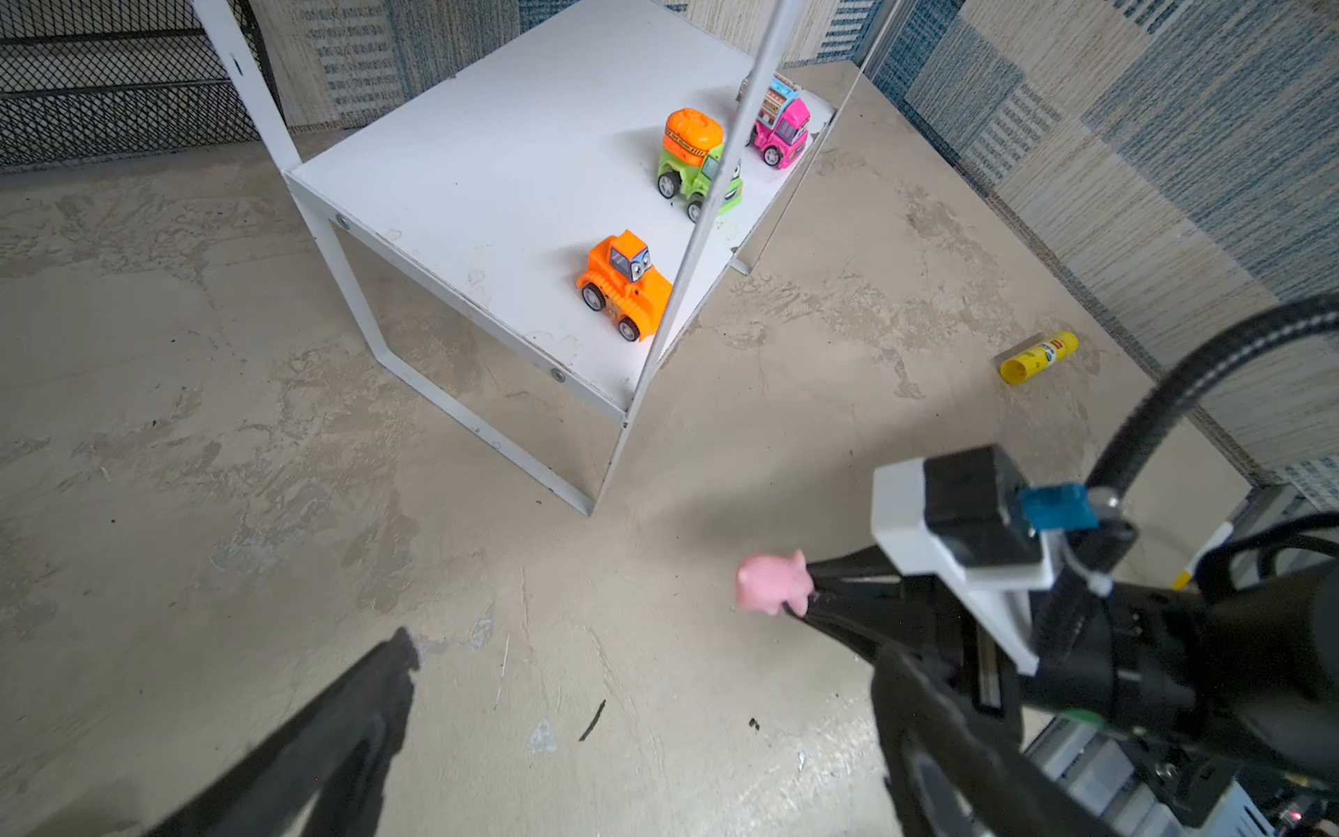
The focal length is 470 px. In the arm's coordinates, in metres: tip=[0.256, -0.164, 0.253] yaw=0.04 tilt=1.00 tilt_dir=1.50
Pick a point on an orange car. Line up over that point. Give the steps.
Orange car: at (621, 283)
Spot straight below the gripper: (574, 688)
Error right in the image ≈ 0.001 m
Error up in the image ≈ 0.144 m
Image right, in the arm's axes = (cos(yaw), sin(yaw)) = (cos(0.04), sin(0.04)) = (0.999, 0.040)
Image up, in the arm's axes = (-sin(yaw), cos(yaw)) = (-0.040, 0.999)
Move = error right × image right + error up × image up = 0.001 × (0.999, 0.040) + 0.144 × (-0.040, 0.999) = (-0.005, 0.144) m
New position = tip + move = (0.256, -0.164) + (-0.005, 0.144) = (0.251, -0.020) m
Length of the move = √((-0.005)² + 0.144²) = 0.144 m
Already lined up (within 0.02 m)? 0.144 ≥ 0.02, so no
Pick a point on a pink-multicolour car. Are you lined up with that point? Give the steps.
Pink-multicolour car: at (778, 137)
Spot straight below the gripper: (574, 688)
Error right in the image ≈ 0.096 m
Error up in the image ≈ 0.272 m
Image right, in the arm's axes = (cos(yaw), sin(yaw)) = (cos(0.04), sin(0.04)) = (0.999, 0.040)
Image up, in the arm's axes = (-sin(yaw), cos(yaw)) = (-0.040, 0.999)
Move = error right × image right + error up × image up = 0.096 × (0.999, 0.040) + 0.272 × (-0.040, 0.999) = (0.085, 0.276) m
New position = tip + move = (0.256, -0.164) + (0.085, 0.276) = (0.341, 0.112) m
Length of the move = √(0.085² + 0.276²) = 0.289 m
Lined up (within 0.02 m)? 0.289 ≥ 0.02, so no
